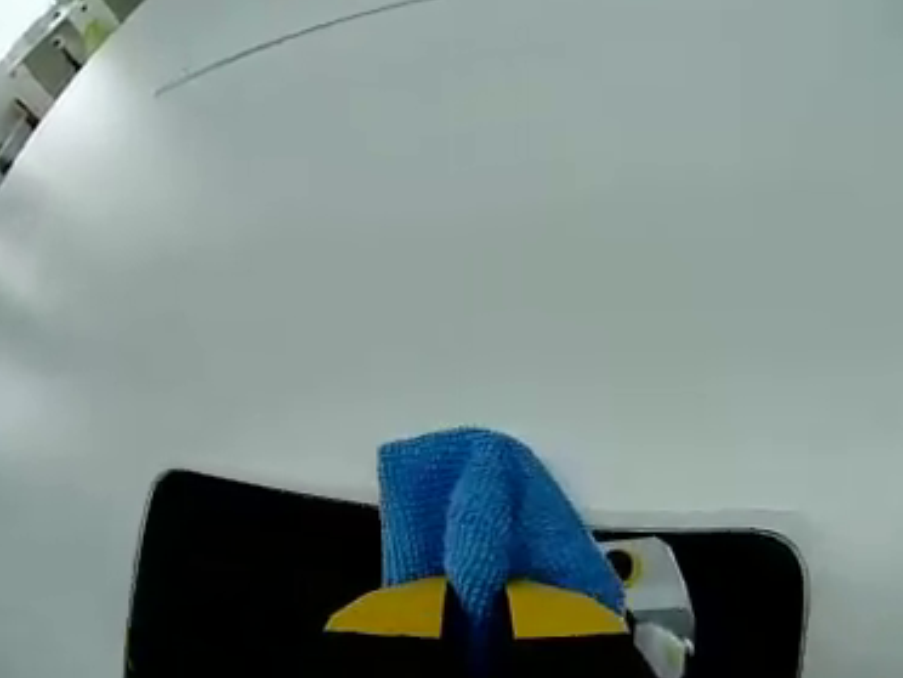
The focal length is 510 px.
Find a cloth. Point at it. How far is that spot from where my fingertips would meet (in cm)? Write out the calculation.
Where the fingertips would meet: pixel (486, 563), depth ≈ 12.8 cm
Cloth: pixel (476, 513), depth ≈ 10.6 cm
Ahead = object depth − fingertip depth = 10.6 − 12.8 = -2.2 cm
Right of the fingertips ≈ -0.4 cm
Down from the fingertips ≈ -2.1 cm
Distance = √(ahead² + right² + down²) = √((-2.2)² + (-0.4)² + (-2.1)²) = 3.1 cm
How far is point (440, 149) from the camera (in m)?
0.205
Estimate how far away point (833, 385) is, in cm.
12.3
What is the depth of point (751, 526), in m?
0.116
